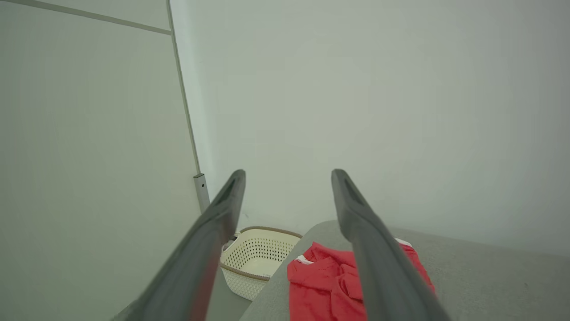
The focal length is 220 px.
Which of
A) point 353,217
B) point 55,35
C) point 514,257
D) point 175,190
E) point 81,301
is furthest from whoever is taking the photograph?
point 175,190

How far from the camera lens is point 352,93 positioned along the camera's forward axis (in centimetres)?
56.7

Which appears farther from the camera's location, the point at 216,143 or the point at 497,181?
the point at 216,143

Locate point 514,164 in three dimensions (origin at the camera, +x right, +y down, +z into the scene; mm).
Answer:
(486, 21, 434)

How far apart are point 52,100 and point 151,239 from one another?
471mm

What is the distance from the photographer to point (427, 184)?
526mm

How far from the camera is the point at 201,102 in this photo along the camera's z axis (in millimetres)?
844

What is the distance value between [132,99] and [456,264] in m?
0.830

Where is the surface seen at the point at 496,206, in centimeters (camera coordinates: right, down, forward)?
(47.8, 11.7, 46.4)

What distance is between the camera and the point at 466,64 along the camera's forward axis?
44.0 centimetres

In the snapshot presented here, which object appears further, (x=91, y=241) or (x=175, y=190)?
(x=175, y=190)

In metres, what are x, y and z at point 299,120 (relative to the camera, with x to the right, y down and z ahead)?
(0.050, -0.103, 0.660)

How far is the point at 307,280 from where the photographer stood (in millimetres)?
305

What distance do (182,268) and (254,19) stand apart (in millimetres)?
745

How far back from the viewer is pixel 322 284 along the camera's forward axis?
288 millimetres

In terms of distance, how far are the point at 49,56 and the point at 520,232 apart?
1106mm

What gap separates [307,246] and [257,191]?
40.5 centimetres

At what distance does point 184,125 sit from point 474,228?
0.908 meters

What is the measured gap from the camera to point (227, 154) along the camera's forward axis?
32.98 inches

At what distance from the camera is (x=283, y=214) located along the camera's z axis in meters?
0.771

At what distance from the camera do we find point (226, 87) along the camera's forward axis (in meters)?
0.770

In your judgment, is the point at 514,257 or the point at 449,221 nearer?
the point at 514,257

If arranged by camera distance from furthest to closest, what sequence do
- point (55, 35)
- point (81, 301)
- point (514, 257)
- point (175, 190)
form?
1. point (175, 190)
2. point (81, 301)
3. point (55, 35)
4. point (514, 257)
